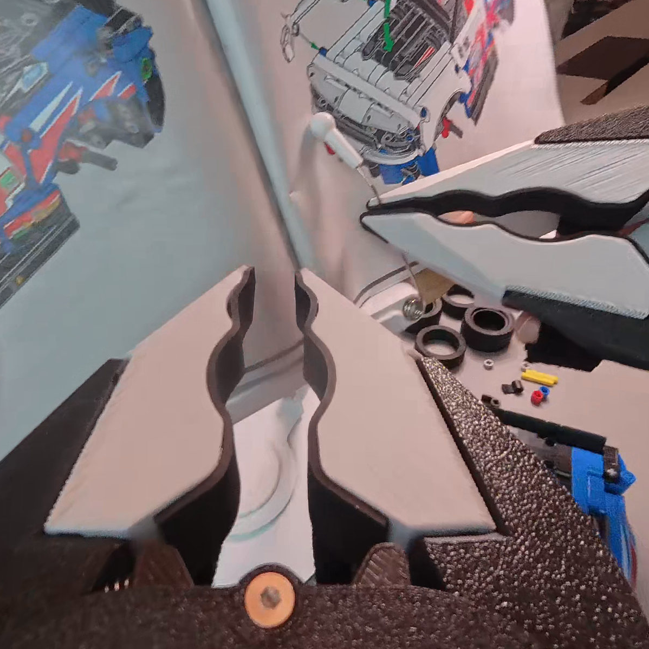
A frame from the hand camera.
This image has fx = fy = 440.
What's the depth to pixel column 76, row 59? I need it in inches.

About 4.8 in

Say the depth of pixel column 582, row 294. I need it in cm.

About 15.1 cm

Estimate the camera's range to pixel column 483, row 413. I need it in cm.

About 8.6 cm

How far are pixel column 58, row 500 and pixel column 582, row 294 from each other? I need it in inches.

About 6.1 in

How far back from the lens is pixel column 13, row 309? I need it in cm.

About 12.5 cm

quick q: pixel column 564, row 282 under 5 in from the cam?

No

